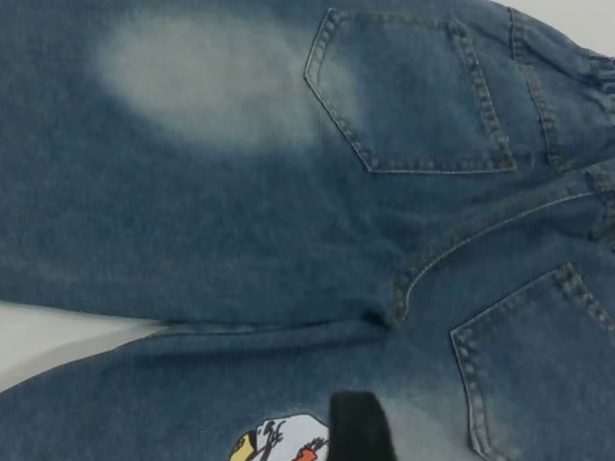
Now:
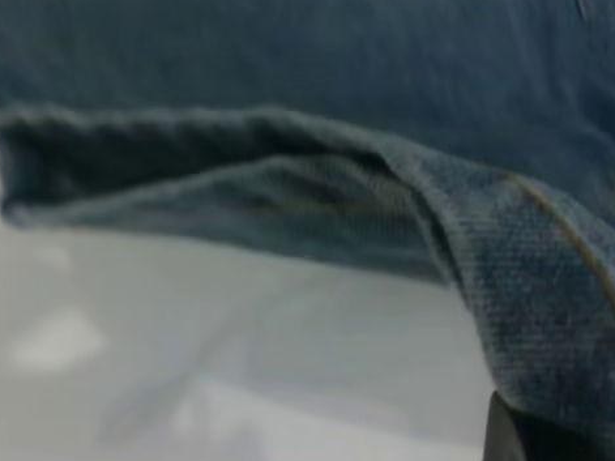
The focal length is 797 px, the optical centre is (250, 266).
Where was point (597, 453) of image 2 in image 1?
on the gripper
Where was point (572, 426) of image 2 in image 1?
on the gripper
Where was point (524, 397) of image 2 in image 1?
on the gripper
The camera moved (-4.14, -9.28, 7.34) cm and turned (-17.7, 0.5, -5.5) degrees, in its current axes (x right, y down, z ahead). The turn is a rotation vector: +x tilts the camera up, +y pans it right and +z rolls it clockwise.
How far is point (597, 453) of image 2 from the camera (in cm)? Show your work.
In image 1: it moves with the camera, so can't triangulate
Depth by eye ≈ 10.4 cm
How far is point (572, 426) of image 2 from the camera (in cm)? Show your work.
In image 1: it moves with the camera, so can't triangulate
Depth by eye ≈ 11.0 cm
